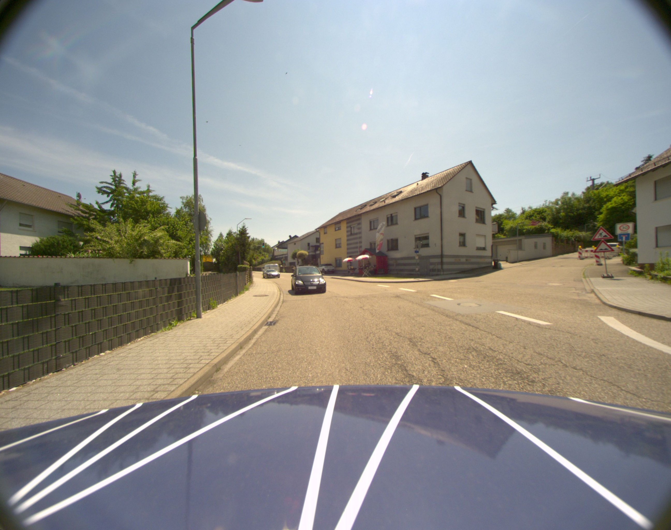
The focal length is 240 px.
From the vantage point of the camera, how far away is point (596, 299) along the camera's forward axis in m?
8.68

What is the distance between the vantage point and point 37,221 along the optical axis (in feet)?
67.4

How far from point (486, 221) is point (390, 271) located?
11.0 metres

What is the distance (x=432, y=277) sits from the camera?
64.3 ft

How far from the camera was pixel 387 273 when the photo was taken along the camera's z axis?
2603 cm

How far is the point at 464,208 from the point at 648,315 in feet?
60.6

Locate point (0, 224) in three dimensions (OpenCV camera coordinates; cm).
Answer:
(-2541, -325, 1779)

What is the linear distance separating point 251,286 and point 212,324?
12.7 meters

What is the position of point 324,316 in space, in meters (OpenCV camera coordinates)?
(-0.41, 1.61, 7.73)

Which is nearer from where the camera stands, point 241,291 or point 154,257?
point 241,291

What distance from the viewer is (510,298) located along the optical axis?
380 inches

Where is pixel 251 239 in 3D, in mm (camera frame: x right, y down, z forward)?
(-8093, -2637, 22363)

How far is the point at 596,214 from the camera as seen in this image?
49.5 meters

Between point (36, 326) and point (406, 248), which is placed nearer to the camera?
point (36, 326)

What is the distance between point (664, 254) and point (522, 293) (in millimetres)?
7482

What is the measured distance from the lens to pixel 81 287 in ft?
44.0

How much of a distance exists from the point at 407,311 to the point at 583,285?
11.8 meters

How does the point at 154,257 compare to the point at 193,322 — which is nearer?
the point at 193,322

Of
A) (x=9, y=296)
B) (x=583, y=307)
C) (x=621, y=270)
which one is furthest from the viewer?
(x=621, y=270)

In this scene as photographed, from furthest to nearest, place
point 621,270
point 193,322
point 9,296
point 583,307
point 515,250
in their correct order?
point 515,250, point 621,270, point 9,296, point 583,307, point 193,322

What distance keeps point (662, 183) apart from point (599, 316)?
14.8m

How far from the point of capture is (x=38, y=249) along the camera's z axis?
2009cm

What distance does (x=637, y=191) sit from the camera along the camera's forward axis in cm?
1488
